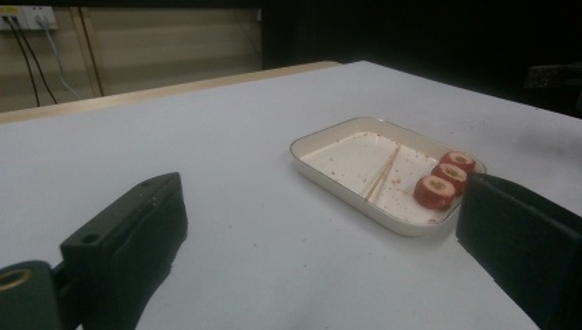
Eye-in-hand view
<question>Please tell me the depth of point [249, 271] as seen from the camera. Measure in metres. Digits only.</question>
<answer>0.184</answer>
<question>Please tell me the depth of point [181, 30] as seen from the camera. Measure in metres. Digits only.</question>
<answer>1.444</answer>
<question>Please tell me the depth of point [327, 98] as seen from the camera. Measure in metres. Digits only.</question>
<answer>0.465</answer>
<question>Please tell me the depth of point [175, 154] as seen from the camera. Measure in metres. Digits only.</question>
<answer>0.291</answer>
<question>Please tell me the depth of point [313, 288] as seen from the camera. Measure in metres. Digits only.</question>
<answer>0.178</answer>
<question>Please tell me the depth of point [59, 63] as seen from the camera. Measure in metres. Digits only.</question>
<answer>1.166</answer>
